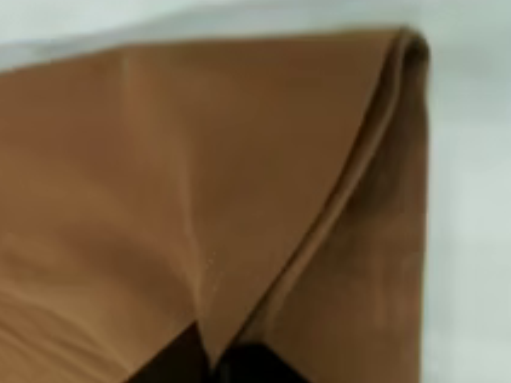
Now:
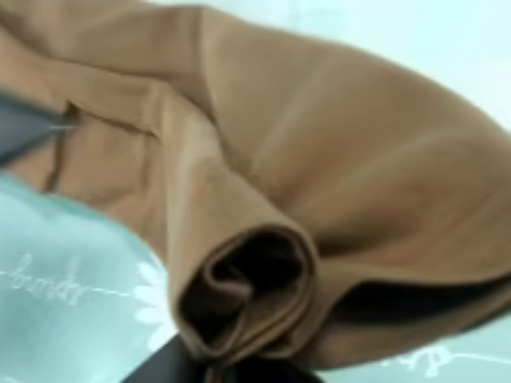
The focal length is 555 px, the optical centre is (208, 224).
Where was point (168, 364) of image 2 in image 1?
on the gripper
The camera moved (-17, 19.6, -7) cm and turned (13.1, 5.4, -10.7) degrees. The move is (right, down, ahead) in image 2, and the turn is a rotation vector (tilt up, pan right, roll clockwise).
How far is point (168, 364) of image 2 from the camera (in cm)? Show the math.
In image 1: it moves with the camera, so can't triangulate
Depth: about 15.0 cm
